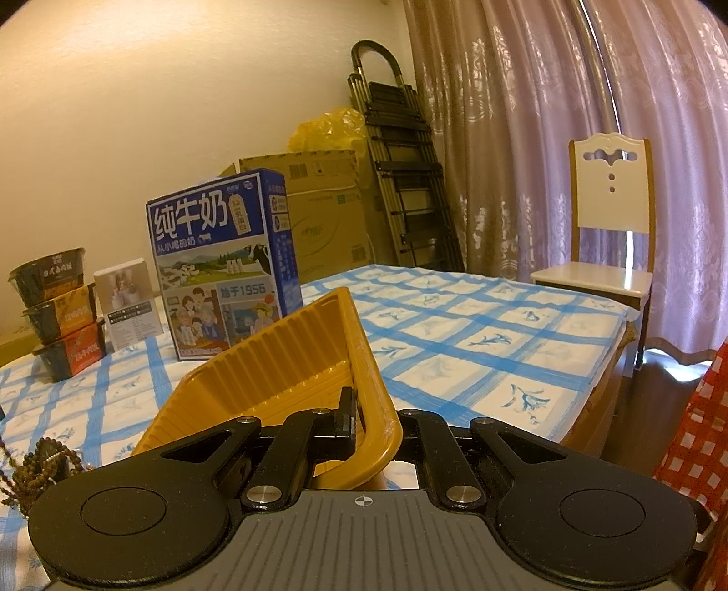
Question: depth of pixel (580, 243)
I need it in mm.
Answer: Approximately 1218 mm.

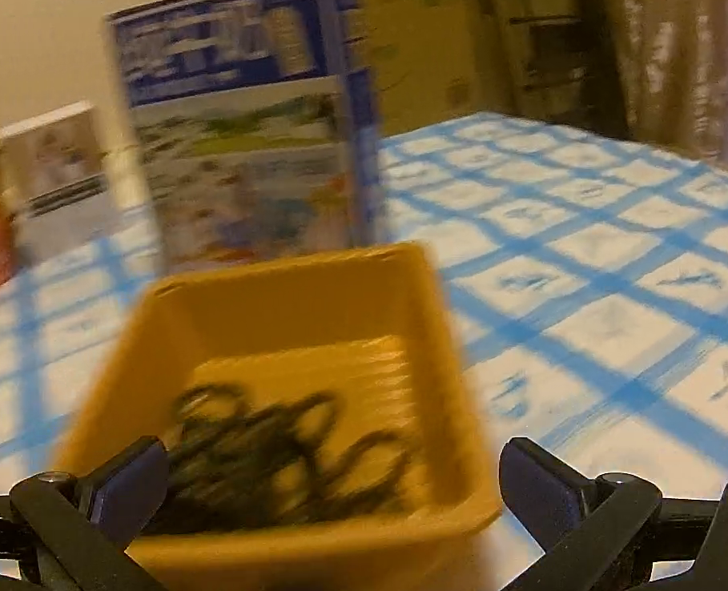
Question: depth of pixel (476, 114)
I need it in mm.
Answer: Approximately 1114 mm.

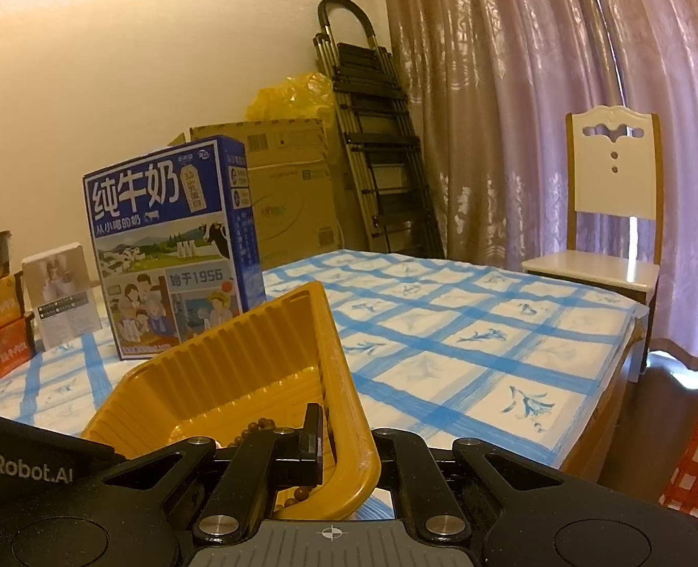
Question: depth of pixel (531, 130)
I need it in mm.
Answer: Approximately 1369 mm.

